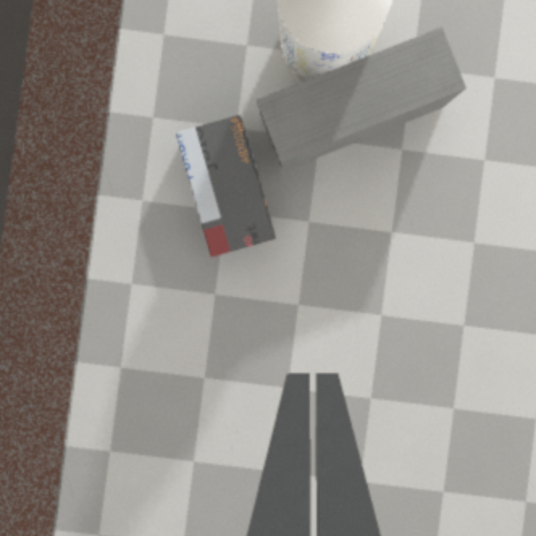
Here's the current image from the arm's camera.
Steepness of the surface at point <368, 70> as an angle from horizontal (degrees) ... 0
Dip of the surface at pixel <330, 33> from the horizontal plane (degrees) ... 65
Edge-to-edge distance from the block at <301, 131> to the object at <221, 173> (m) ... 0.01
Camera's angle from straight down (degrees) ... 3
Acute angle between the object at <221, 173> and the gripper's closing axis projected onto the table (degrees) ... 74
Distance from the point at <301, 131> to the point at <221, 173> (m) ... 0.06
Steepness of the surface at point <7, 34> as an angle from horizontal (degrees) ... 90
